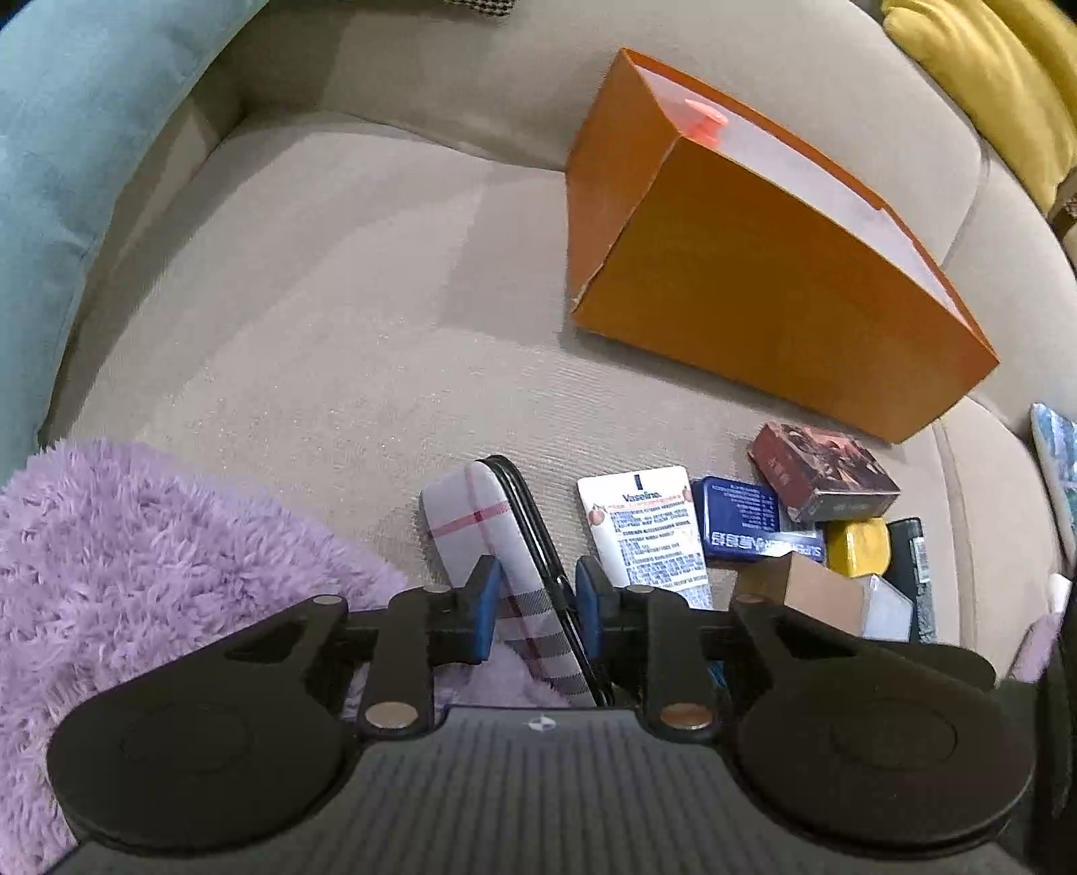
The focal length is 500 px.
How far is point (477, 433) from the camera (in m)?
0.210
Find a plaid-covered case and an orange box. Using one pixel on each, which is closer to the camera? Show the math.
Plaid-covered case: at (480, 509), depth ≈ 15.1 cm
Orange box: at (727, 250), depth ≈ 19.9 cm
Depths: 15.1 < 19.9
Answer: plaid-covered case
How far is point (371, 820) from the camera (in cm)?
4.1
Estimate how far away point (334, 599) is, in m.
0.092
